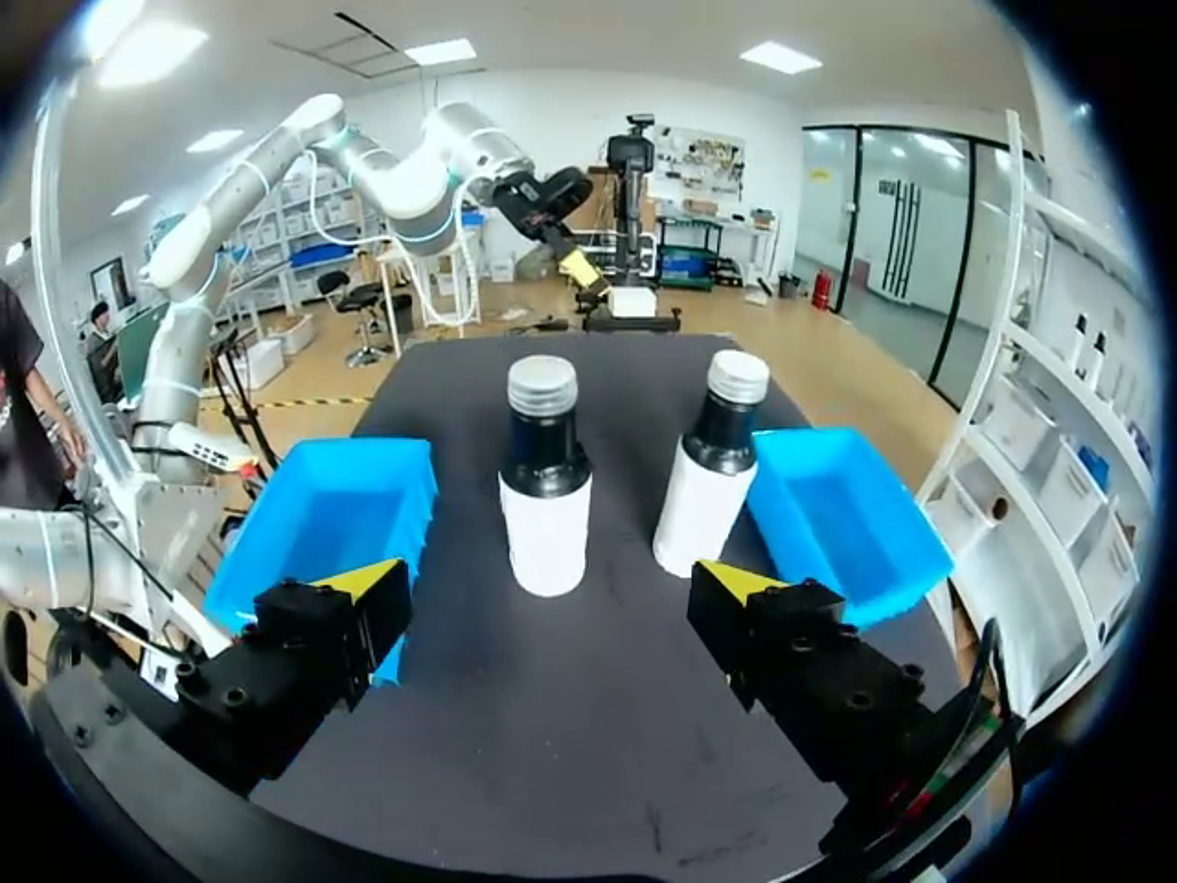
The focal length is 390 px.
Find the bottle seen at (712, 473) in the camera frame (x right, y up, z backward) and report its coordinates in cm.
10.0, -3.0, -25.6

